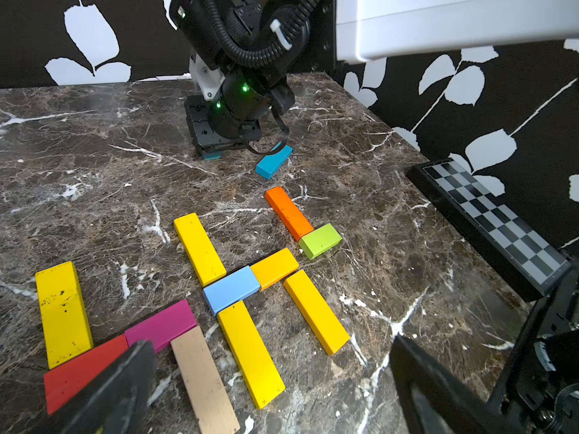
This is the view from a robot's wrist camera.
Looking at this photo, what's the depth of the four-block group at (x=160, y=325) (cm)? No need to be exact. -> It's roughly 23 cm from the lens.
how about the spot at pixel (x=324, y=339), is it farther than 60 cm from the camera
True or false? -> false
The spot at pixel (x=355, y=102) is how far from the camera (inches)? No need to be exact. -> 28 in from the camera.
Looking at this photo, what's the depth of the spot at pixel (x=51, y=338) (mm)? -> It's 197 mm away.
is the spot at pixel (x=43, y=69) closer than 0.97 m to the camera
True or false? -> true
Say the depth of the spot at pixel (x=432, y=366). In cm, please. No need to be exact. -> It's 8 cm away.
